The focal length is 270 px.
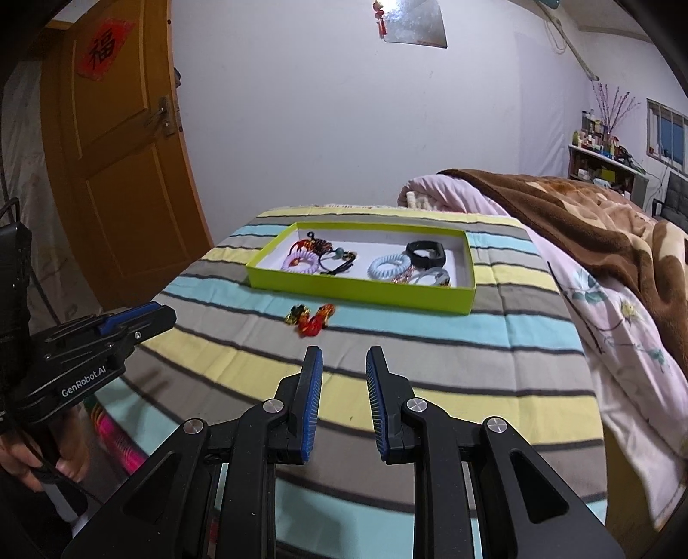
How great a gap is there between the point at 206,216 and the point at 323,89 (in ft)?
3.126

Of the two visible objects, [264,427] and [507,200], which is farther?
[507,200]

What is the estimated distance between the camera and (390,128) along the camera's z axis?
122.7 cm

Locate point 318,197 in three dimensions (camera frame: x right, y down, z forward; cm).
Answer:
(-12.9, -50.7, 140.2)

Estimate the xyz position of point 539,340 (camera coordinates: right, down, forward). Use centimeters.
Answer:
(20.3, 5.3, 21.2)

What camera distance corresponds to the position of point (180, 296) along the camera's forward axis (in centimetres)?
35.2

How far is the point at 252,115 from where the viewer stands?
1.079 meters

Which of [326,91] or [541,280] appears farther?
[326,91]

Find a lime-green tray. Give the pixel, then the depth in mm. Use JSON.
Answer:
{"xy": [366, 290], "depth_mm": 285}

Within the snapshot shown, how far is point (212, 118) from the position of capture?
103.9cm

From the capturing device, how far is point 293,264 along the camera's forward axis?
37.7 centimetres

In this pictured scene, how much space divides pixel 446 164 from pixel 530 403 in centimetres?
155.8

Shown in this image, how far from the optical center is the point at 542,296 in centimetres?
26.0

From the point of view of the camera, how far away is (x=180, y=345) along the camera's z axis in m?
0.267

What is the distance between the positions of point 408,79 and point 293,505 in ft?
5.357

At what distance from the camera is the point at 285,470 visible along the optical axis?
15.2cm

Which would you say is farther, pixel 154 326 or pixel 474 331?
pixel 474 331

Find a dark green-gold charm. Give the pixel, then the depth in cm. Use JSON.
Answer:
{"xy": [298, 314], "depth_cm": 28.2}

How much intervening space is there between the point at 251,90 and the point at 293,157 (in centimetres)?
44.9

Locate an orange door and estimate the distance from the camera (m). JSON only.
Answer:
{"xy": [129, 172], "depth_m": 0.820}
